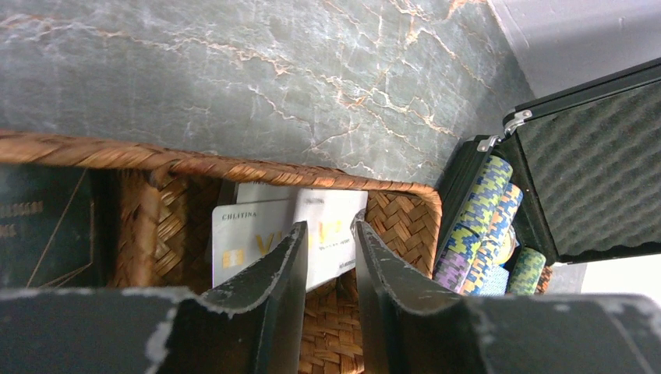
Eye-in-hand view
Estimate the distance that separates the surface at (x=247, y=157) and the surface at (x=68, y=47). Report lengths in millimeters. Leave out the unit. -> 92
So how far away from us is the surface at (x=75, y=235) in this picture in millimeters? Leave out the unit. -> 112
What's the distance to the surface at (x=591, y=139) from the camera position in millimeters? Leave out the unit. -> 334
